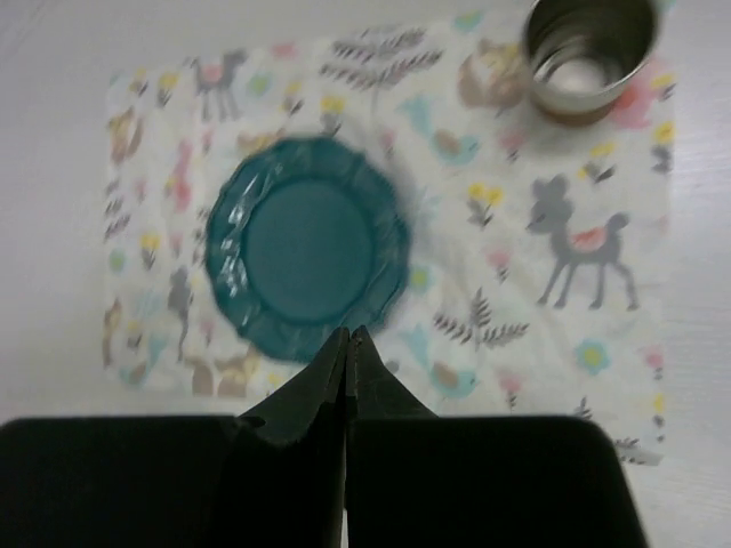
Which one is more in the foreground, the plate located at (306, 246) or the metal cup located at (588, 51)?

metal cup

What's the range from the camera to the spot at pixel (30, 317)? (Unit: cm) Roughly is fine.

56

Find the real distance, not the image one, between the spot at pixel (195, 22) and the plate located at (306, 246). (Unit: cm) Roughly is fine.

28

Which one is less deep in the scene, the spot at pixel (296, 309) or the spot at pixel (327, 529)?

spot at pixel (327, 529)

